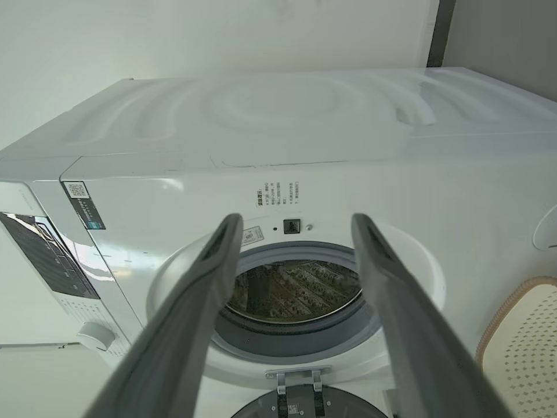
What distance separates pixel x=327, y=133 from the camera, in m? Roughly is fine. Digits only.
0.37

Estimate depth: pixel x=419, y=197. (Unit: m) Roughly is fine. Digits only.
0.33

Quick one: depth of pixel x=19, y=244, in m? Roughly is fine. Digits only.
0.39

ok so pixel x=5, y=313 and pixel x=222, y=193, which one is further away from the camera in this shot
pixel x=5, y=313

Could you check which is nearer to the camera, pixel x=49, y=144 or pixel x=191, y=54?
pixel x=49, y=144

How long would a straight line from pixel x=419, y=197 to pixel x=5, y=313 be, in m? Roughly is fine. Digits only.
1.83

